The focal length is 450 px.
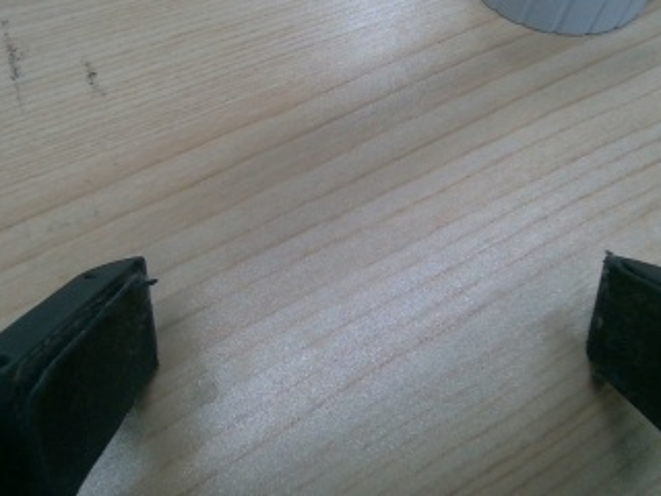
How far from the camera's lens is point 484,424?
0.295 feet

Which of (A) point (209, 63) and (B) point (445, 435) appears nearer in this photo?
(B) point (445, 435)

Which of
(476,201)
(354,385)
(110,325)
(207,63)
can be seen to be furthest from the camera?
(207,63)

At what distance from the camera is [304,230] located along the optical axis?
110mm

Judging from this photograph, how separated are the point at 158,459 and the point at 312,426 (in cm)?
3.1

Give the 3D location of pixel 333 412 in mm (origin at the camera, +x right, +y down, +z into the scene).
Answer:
(1, 33, 91)

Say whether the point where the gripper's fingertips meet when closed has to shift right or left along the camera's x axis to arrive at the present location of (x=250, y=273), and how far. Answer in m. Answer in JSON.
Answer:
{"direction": "left", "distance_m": 0.026}

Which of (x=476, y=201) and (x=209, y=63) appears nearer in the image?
(x=476, y=201)

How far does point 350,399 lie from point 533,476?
3.8 cm

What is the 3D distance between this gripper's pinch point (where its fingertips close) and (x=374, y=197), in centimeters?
2.1

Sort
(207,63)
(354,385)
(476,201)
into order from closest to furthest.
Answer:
(354,385), (476,201), (207,63)

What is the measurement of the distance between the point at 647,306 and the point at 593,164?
2.29 inches

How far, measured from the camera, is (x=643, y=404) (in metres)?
0.076

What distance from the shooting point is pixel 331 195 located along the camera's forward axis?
11.4 cm

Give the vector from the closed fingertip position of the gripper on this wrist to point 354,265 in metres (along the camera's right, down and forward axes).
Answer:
(-0.002, -0.003, -0.008)

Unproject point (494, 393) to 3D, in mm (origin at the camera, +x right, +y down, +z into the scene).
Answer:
(34, 30, 93)

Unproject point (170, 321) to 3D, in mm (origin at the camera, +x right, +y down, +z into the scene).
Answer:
(-36, 16, 99)

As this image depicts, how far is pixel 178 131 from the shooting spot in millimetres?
123

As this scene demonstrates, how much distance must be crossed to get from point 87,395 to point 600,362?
3.67 inches

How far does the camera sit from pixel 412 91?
0.130m

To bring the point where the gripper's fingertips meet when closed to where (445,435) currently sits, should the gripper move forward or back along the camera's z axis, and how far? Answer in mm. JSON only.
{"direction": "back", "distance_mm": 25}

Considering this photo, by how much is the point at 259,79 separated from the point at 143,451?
4.01 inches

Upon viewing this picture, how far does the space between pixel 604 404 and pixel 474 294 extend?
0.033m

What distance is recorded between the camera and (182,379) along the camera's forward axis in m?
0.094

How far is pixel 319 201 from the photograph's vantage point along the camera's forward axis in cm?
11.3

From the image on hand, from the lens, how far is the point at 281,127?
124 millimetres
